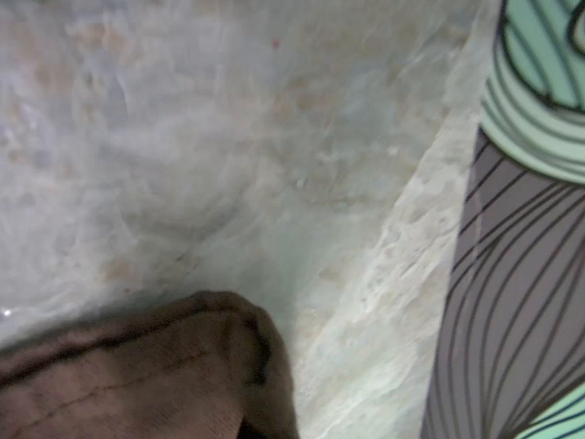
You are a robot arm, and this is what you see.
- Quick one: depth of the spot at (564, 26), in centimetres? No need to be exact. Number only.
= 15
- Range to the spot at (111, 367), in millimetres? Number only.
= 75
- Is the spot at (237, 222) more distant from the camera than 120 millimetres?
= No.
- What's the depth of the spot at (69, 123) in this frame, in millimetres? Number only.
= 58
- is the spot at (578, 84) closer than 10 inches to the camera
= Yes.
